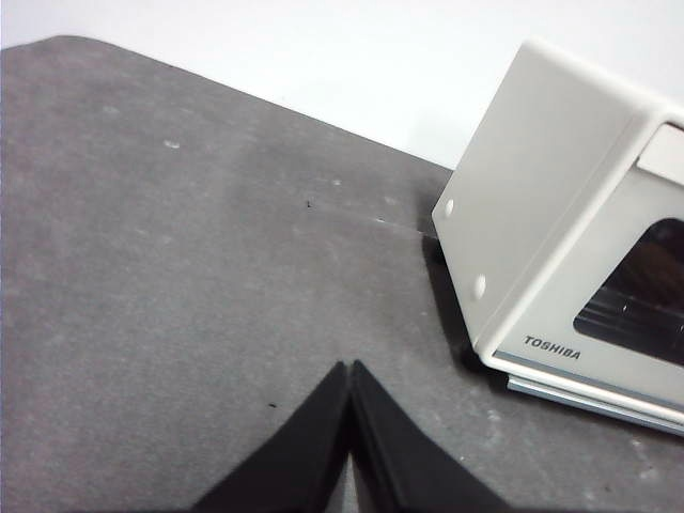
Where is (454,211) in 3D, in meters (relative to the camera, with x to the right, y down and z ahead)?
(0.094, -0.041, 0.436)

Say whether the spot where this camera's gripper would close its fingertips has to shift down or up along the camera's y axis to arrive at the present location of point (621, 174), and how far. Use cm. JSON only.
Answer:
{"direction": "up", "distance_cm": 7.2}

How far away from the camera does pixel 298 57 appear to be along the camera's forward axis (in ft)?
2.200

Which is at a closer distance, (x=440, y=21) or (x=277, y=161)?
(x=277, y=161)

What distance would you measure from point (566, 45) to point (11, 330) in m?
0.709

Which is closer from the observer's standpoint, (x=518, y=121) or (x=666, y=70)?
(x=518, y=121)

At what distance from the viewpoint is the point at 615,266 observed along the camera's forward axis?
282 mm

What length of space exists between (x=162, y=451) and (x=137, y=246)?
0.159 meters

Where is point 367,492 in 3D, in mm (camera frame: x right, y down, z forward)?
(4, 49, 102)

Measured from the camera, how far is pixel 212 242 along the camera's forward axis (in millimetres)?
372

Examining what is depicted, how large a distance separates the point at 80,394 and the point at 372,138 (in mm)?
585

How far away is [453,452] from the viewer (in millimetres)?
288

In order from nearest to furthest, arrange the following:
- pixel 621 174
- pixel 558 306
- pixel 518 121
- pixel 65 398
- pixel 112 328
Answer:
pixel 65 398 → pixel 621 174 → pixel 112 328 → pixel 558 306 → pixel 518 121

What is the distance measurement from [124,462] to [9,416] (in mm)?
54

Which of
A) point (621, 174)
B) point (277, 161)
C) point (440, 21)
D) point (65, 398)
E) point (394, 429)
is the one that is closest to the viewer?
point (394, 429)

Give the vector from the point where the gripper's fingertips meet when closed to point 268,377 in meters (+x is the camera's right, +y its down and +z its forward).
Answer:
(-0.048, 0.040, 0.158)

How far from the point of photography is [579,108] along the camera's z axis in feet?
0.958

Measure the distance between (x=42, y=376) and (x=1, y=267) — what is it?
85 mm

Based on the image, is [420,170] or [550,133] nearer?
[550,133]

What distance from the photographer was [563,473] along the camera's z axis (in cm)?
30.6

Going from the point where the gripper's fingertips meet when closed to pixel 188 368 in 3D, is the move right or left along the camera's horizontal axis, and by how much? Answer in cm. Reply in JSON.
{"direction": "left", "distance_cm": 8.9}

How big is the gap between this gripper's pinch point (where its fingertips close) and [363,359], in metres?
0.206

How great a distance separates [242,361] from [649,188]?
242mm

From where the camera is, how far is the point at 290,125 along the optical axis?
65.6 cm

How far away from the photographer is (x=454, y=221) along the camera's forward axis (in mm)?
428

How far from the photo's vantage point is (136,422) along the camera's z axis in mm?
230

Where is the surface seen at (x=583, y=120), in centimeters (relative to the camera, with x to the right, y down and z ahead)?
(13.6, -8.0, 28.5)
